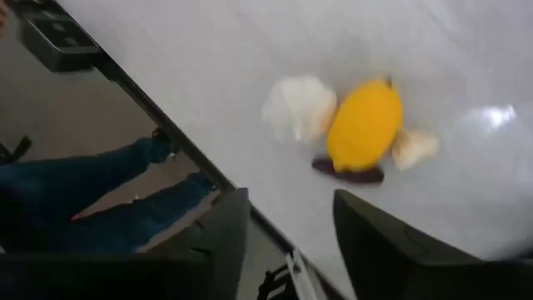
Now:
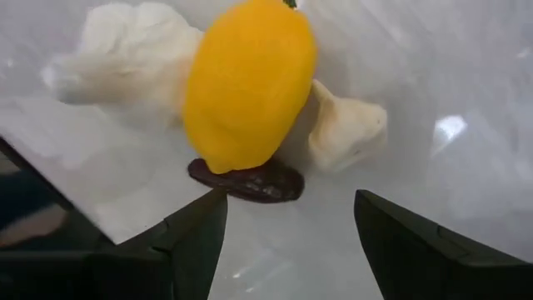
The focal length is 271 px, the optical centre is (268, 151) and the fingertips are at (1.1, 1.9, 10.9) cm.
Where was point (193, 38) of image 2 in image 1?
[330, 96]
